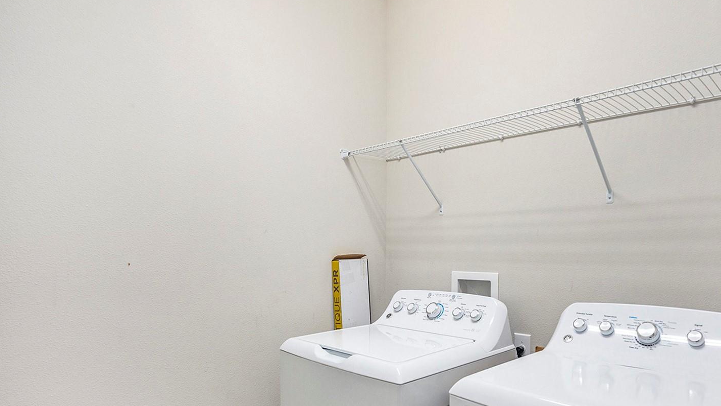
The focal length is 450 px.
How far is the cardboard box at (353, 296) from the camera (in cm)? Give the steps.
Edge pixels: (348, 254), (352, 327)
Actual span: about 34.4 cm
Span in pixels = sqrt((352 - 348)^2 + (327 - 254)^2) = 73 px
Distance = focal length * actual span / span in pixels = 450 * 34.4 / 73 = 212.1 cm
